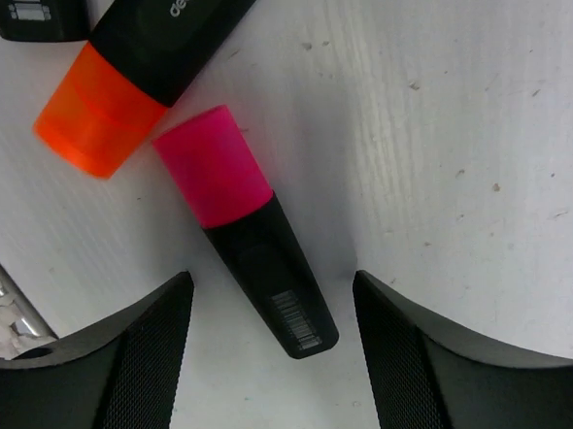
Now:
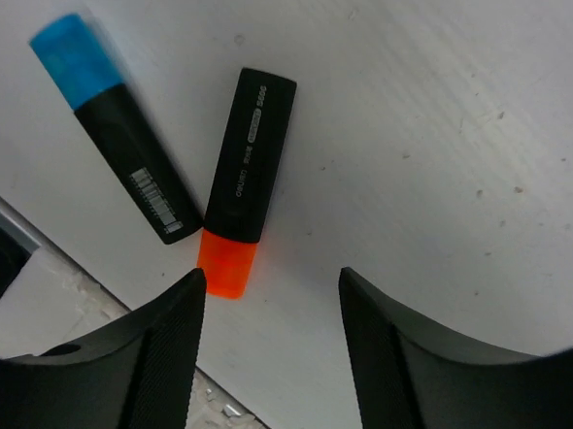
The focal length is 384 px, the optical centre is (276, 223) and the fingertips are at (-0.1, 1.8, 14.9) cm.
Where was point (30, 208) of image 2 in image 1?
out of view
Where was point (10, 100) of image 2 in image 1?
out of view
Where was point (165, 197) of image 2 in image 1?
out of view
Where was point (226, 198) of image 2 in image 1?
[151, 8]
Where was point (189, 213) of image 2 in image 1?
[73, 0]
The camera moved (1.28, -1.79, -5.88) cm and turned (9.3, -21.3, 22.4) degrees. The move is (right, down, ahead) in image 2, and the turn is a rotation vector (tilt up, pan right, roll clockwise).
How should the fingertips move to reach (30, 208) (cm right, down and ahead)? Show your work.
Same point in image 1: out of view, so can't triangulate
Estimated depth ≈ 20.2 cm
Right of the camera ≈ -13.2 cm
Down from the camera ≈ -0.8 cm
From the fingertips = (right, down, depth) - fingertips = (-13.2, -0.8, 20.2) - (-0.1, 1.8, 14.9) = (-13.1, -2.6, 5.3) cm
Would the fingertips close on that exact spot? no
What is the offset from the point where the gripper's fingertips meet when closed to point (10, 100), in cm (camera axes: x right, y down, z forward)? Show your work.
Same point in image 1: out of view, so can't triangulate
Estimated depth ≈ 18.2 cm
Right of the camera ≈ -12.9 cm
Down from the camera ≈ -5.9 cm
From the fingertips = (right, down, depth) - fingertips = (-12.9, -5.9, 18.2) - (-0.1, 1.8, 14.9) = (-12.8, -7.7, 3.3) cm
Would the fingertips close on that exact spot? no
